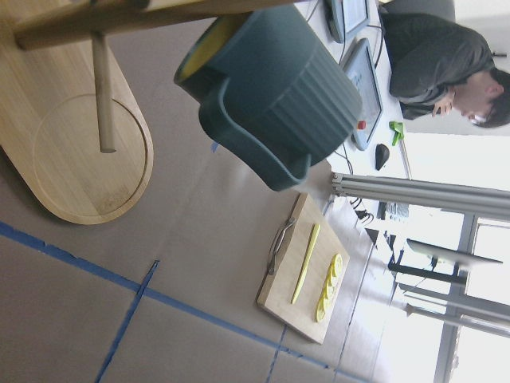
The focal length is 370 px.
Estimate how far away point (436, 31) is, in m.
1.434
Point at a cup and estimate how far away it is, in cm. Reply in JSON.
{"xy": [280, 104], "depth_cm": 22.1}
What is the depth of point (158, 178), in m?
0.446
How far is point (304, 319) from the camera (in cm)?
79.7
